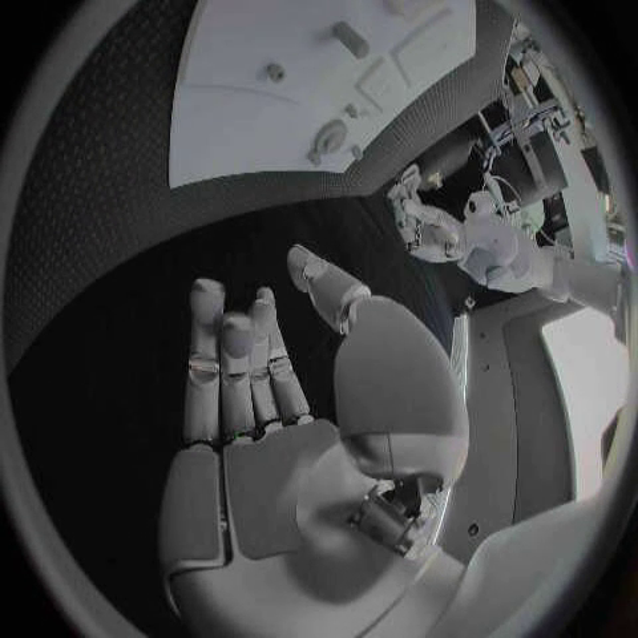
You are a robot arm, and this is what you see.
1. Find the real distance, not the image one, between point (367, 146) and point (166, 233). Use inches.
about 17.2 inches
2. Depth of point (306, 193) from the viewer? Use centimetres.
about 40.7 centimetres
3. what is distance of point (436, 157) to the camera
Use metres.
about 0.934 metres
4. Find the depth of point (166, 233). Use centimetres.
about 20.4 centimetres
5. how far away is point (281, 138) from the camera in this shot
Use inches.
about 7.9 inches
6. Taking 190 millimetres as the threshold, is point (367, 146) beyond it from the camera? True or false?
true
